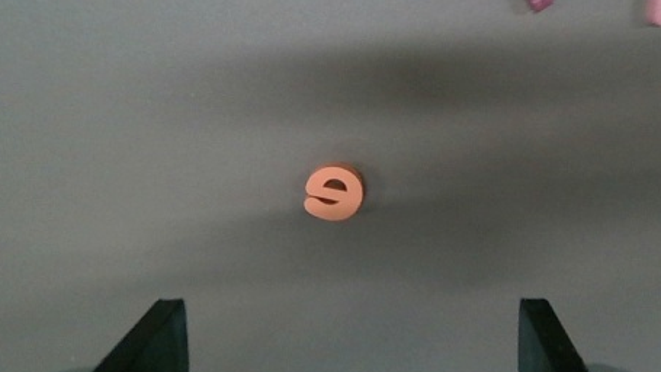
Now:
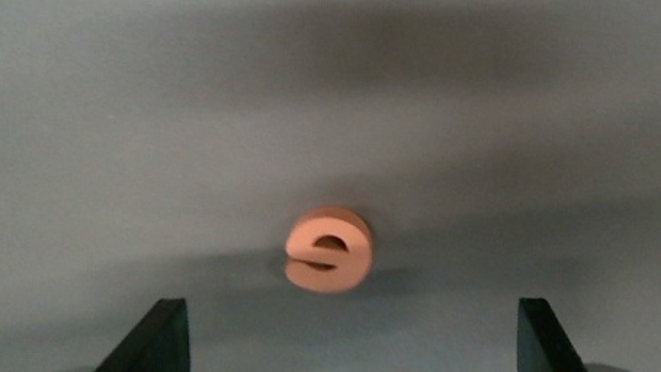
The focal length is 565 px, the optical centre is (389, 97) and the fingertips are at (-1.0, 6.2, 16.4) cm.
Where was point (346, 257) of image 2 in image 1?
[345, 195]
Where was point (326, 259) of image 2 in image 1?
[331, 196]
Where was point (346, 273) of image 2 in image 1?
[345, 206]
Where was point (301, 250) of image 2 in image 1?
[315, 189]
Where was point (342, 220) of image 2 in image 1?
[344, 169]
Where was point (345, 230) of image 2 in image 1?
[345, 176]
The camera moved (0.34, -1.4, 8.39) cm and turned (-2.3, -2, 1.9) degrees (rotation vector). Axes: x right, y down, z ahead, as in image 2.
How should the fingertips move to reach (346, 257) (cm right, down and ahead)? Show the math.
In image 1: (345, 195)
Lens distortion: small
Without the rotation = (345, 195) rotated by (2.3, 2, -1.9) degrees = (368, 173)
Parallax in y = 173 - 257 = -84 px
Pixels from centre = 173 - 97 = 76 px
Depth = (focal length * move down - pixels from centre * move ahead) / parallax = (565 * (-1.4) - 76 * 8.39) / (-84) = (-791 - 637.64) / (-84) = -1428.64 / (-84) = 17.0 cm
Right of the camera = (x - centre x) * depth / focal length = (346 - 389) * 17.0 / 565 = -1.3 cm
Down from the camera = (y - centre y) * depth / focal length = (257 - 97) * 17.0 / 565 = 4.8 cm
Offset = (right, down, depth) - fingertips = (-1.3, 4.8, 17.0) - (-1.0, 6.2, 16.4) = (-0.3, -1.4, 0.6) cm
Would the fingertips close on that exact spot? maybe
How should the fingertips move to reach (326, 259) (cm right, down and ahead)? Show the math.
In image 1: (331, 196)
Lens distortion: small
Without the rotation = (331, 196) rotated by (2.3, 2, -1.9) degrees = (354, 174)
Parallax in y = 174 - 259 = -85 px
Pixels from centre = 174 - 97 = 77 px
Depth = (focal length * move down - pixels from centre * move ahead) / parallax = (565 * (-1.4) - 77 * 8.39) / (-85) = (-791 - 646.03) / (-85) = -1437.03 / (-85) = 16.9 cm
Right of the camera = (x - centre x) * depth / focal length = (326 - 389) * 16.9 / 565 = -1.9 cm
Down from the camera = (y - centre y) * depth / focal length = (259 - 97) * 16.9 / 565 = 4.8 cm
Offset = (right, down, depth) - fingertips = (-1.9, 4.8, 16.9) - (-1.0, 6.2, 16.4) = (-0.9, -1.4, 0.5) cm
Would the fingertips close on that exact spot? maybe
